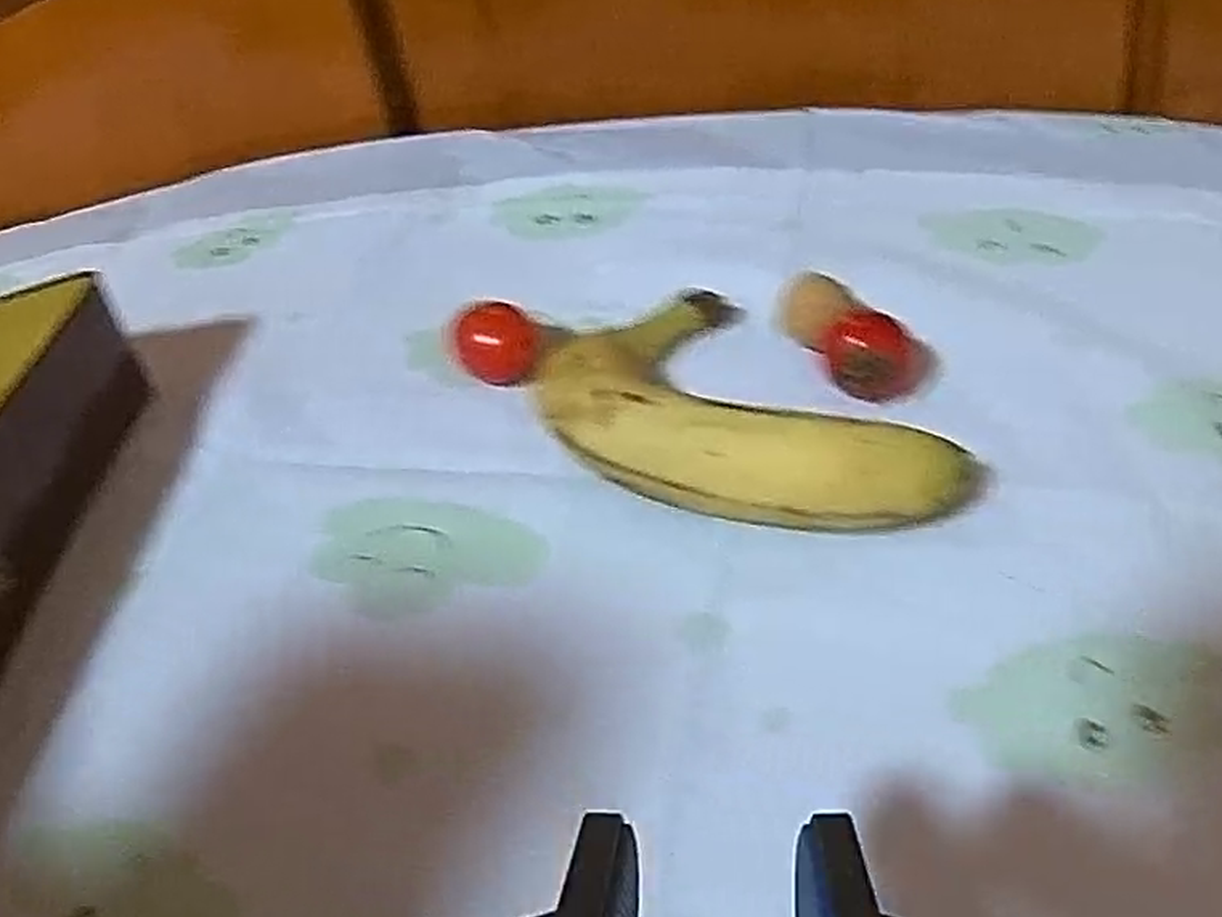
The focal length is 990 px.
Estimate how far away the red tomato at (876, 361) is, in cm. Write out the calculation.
Physical size ≈ 2.9 cm
Endpoints: (835, 320), (905, 391)
Apparent size = √((905 − 835)² + (391 − 320)²) = 100 px
Depth = focal length × physical size / apparent size = 990 × 2.9 / 100 = 28.7 cm
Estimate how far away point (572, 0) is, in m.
0.425
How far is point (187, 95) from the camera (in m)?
0.471
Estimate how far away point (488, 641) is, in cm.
24.0
